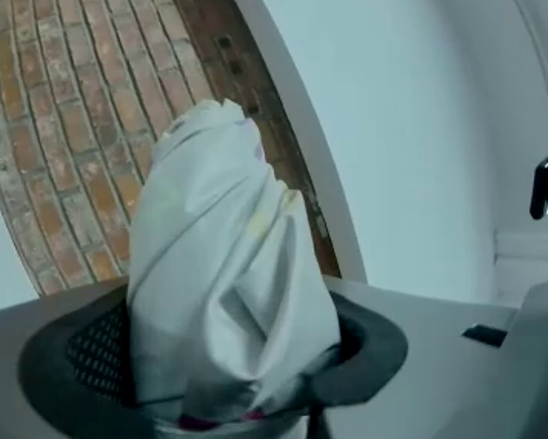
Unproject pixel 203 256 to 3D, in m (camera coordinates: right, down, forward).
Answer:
(-0.022, 0.012, 0.073)

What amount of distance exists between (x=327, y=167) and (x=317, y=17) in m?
0.371

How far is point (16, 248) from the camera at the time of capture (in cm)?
28.9

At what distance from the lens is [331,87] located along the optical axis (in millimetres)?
478

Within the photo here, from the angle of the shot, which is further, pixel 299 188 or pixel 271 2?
pixel 299 188

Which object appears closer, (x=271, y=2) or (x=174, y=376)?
(x=174, y=376)

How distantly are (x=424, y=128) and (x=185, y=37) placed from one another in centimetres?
78.2

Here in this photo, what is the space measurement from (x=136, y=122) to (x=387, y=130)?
62.8 cm

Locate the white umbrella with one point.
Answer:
(217, 268)

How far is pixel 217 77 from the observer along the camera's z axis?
1.544 ft

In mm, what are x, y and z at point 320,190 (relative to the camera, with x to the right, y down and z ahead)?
(115, -68, 578)

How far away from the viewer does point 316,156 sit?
531 mm

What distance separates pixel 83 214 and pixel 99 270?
0.390ft

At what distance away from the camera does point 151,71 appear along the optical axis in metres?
0.385

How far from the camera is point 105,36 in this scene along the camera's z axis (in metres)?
0.311

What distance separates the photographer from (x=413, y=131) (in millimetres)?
671

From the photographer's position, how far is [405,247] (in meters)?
0.684
